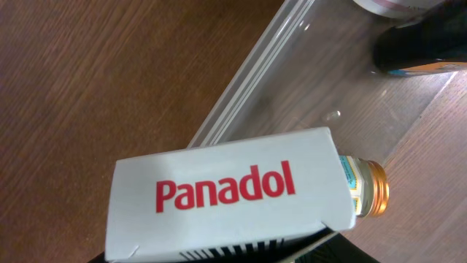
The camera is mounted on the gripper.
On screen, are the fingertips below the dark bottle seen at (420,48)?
Yep
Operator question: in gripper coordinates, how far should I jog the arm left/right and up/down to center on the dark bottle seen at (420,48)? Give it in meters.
Right 0.102 m, up 0.057 m
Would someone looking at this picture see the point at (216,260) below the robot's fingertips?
Yep
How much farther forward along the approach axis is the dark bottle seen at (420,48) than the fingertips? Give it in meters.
Roughly 0.063 m
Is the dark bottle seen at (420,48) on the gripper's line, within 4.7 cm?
Nope
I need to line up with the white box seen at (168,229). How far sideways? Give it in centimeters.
Left 1.6 cm
